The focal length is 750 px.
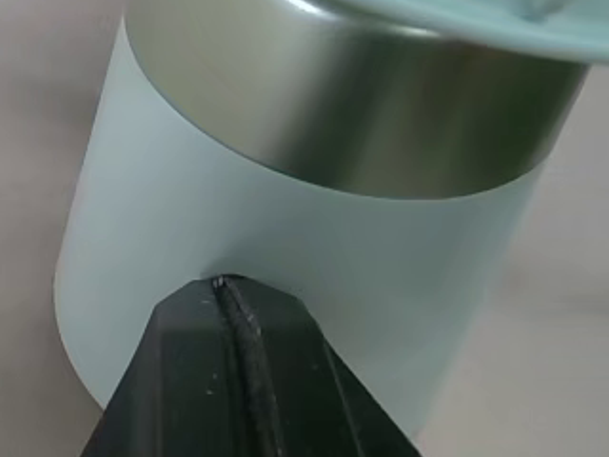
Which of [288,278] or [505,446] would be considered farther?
[505,446]

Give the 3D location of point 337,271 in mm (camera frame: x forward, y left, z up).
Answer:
(98, -4, -5)

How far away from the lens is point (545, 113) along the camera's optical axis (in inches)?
3.86

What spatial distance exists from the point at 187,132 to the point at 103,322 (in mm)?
39

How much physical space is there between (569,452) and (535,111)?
0.08 m

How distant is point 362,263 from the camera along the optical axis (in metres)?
0.10

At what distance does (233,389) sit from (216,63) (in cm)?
4.0

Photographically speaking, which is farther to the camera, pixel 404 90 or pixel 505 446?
pixel 505 446

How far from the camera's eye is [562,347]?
17.1cm

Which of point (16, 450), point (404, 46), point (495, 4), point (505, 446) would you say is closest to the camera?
point (495, 4)

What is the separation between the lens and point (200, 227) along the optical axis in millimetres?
96

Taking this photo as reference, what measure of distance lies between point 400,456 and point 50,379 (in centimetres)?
8.4

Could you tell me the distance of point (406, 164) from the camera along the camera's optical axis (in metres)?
0.09

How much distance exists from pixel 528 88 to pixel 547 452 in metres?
0.09

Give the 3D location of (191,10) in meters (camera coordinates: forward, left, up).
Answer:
(0.088, 0.013, 0.026)

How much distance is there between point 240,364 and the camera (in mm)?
74

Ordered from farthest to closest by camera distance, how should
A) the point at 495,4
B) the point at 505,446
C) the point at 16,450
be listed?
1. the point at 505,446
2. the point at 16,450
3. the point at 495,4

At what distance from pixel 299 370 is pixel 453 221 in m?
0.04

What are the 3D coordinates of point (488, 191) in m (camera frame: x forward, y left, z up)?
(0.099, -0.023, 0.005)

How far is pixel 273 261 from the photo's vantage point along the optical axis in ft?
0.32

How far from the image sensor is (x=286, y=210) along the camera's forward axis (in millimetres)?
92

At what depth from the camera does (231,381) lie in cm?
6.9
